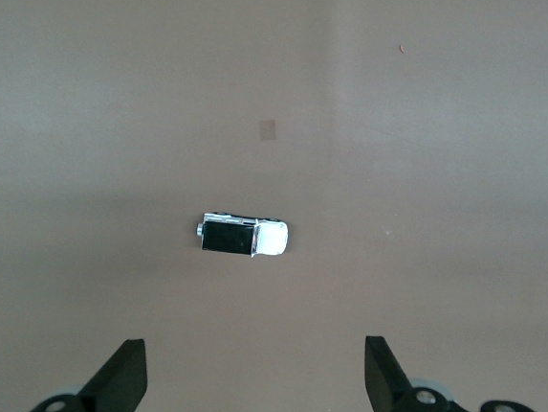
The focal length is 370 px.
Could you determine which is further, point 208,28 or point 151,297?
point 151,297

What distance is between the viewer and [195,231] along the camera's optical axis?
0.574 metres

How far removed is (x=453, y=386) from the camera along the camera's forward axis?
24.58 inches

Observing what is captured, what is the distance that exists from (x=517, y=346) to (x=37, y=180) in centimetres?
81.6

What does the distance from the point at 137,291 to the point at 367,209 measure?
0.384 metres

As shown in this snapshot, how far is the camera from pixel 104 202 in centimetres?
56.3

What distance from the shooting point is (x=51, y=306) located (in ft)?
1.920

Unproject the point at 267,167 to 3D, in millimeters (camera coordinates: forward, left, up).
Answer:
(561, 10, 59)

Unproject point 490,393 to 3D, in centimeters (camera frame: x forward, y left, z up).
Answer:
(62.8, -37.3, -32.3)

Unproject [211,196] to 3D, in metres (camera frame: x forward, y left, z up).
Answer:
(0.567, 0.094, 0.014)

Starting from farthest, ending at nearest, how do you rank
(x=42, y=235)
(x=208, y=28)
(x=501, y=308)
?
(x=501, y=308) → (x=42, y=235) → (x=208, y=28)

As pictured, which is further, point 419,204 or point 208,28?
point 419,204

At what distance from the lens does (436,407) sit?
9.8 centimetres

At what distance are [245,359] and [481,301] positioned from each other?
401 mm

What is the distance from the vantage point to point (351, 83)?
21.42 inches

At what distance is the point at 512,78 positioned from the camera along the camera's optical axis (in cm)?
54.8

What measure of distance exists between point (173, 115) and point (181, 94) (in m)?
0.032

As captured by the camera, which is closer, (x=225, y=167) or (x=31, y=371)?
(x=225, y=167)

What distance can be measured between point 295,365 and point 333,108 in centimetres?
41.6

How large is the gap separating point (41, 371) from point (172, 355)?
0.211 metres

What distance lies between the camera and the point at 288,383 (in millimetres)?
616

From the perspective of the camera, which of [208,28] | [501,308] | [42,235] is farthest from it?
[501,308]

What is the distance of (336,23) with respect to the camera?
1.740 feet
